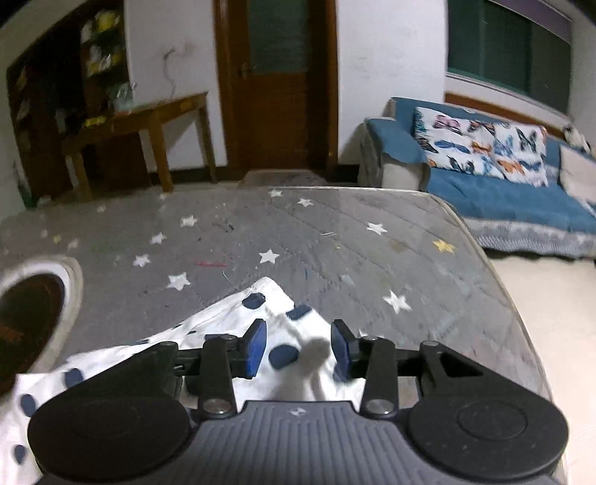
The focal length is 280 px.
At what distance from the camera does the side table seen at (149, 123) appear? Looks like 1.15 m.
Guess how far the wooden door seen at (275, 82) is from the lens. Roughly 1.80 m from the viewpoint.
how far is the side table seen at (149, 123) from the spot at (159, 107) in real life ~0.10 m
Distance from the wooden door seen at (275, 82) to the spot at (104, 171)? Roughly 1.82 m.
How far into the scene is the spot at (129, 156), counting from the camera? Depth: 2.02 m.
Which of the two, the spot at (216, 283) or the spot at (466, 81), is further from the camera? The spot at (466, 81) is further away.
